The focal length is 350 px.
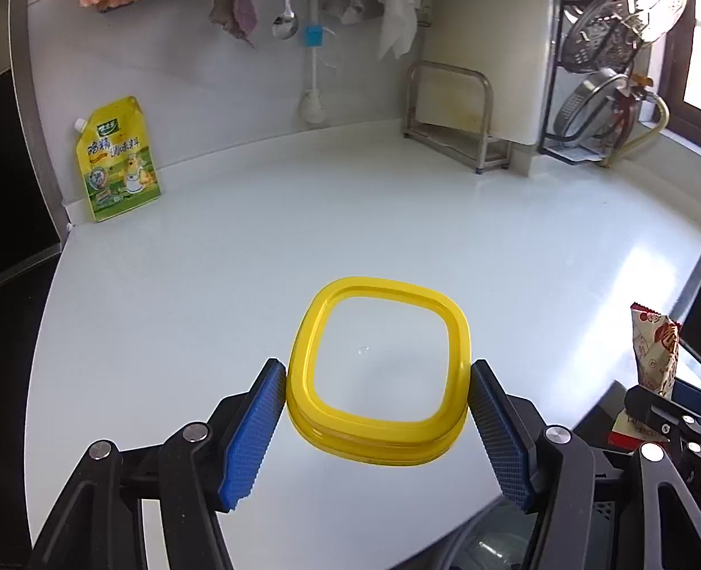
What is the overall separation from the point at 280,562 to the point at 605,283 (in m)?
0.40

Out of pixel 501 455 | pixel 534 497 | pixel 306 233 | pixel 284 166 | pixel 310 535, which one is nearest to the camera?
pixel 534 497

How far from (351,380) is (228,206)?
32.0 cm

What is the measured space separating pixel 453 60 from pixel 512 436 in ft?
2.00

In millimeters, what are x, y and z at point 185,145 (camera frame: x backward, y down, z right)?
(-496, -227, -277)

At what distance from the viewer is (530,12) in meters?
0.34

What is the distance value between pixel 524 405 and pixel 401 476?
0.13m

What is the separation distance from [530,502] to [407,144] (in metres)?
0.66

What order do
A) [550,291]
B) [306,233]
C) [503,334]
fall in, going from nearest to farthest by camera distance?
1. [503,334]
2. [550,291]
3. [306,233]

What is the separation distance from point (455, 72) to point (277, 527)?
62.1cm

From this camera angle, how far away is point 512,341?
265 mm

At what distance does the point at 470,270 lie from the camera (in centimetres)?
33.6

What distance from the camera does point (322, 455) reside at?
20.0 cm

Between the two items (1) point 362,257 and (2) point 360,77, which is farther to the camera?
(2) point 360,77

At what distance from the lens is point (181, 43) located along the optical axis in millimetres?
389

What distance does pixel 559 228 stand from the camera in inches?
15.72

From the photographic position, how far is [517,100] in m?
0.41

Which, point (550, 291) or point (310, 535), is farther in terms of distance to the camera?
point (550, 291)

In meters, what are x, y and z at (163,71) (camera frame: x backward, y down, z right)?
(-0.403, -0.323, -0.297)

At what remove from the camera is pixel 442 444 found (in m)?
0.10

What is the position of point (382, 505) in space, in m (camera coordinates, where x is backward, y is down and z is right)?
(-0.174, 0.130, 0.017)

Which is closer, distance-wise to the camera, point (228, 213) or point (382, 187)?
point (228, 213)

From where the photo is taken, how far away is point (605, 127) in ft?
1.52
